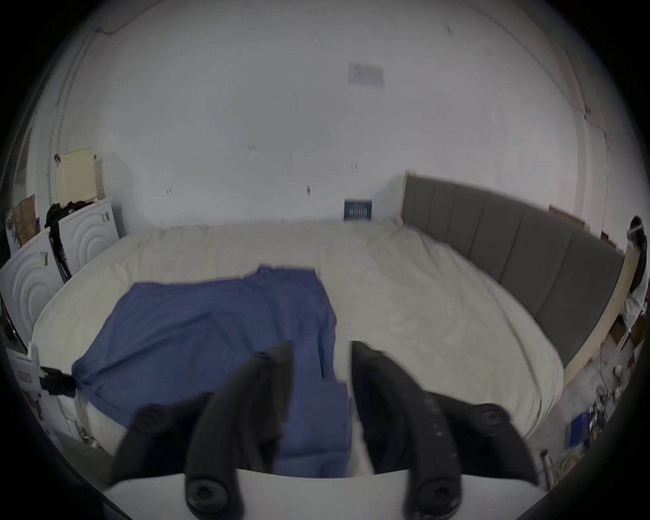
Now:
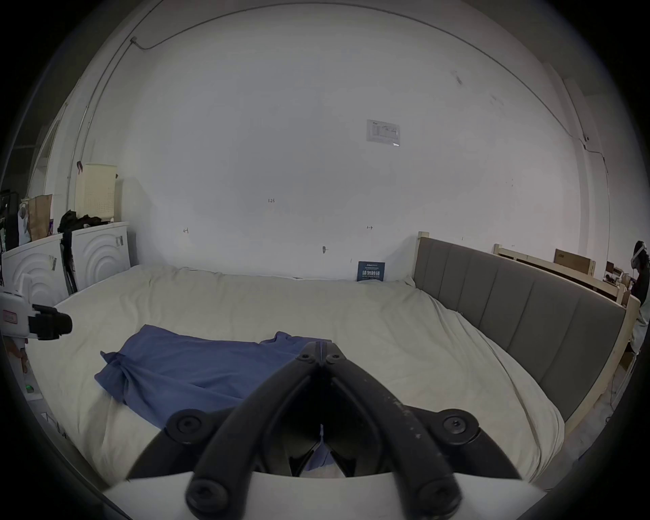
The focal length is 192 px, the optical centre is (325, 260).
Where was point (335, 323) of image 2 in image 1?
[319, 256]
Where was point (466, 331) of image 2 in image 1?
[454, 263]
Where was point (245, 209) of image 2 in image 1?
[225, 159]
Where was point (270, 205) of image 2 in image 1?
[250, 152]
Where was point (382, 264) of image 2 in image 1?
[369, 203]
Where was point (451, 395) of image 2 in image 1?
[440, 323]
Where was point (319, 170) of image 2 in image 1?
[299, 112]
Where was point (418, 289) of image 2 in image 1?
[406, 225]
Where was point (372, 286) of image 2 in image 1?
[359, 225]
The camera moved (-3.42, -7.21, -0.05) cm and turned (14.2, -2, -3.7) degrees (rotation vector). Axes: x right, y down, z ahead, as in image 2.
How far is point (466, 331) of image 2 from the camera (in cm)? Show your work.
Same point in image 1: (454, 263)
Lens distortion: too large to triangulate
Estimated depth ≈ 51.2 cm
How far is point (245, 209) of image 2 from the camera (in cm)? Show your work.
Same point in image 1: (225, 159)
Lens distortion: too large to triangulate
Estimated depth ≈ 109.5 cm
